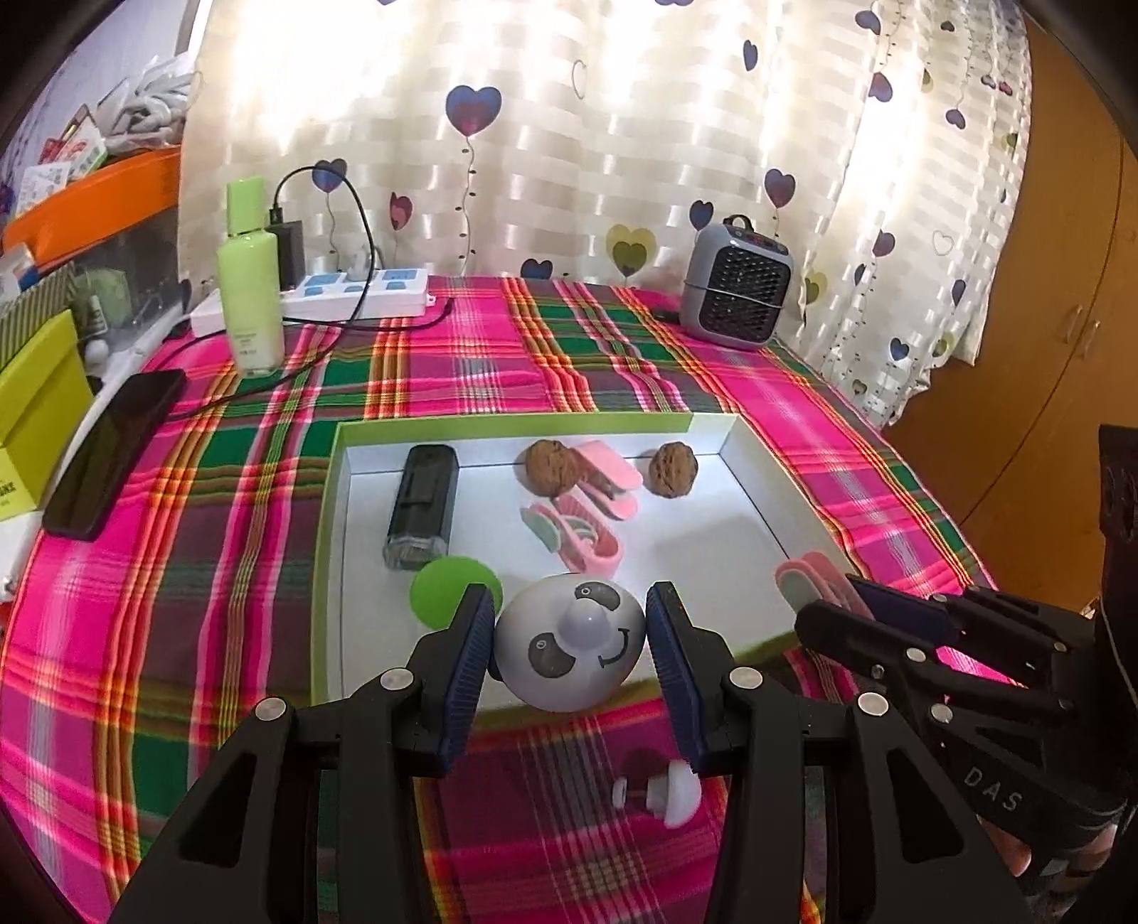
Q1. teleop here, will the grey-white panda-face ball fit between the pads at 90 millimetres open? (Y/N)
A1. Y

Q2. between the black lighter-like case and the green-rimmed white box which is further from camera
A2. the green-rimmed white box

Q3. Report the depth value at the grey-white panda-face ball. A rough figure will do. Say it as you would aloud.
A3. one hundred four millimetres

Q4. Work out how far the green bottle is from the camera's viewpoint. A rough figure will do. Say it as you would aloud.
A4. two hundred twenty-one millimetres

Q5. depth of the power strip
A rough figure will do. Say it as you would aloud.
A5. three hundred forty-two millimetres

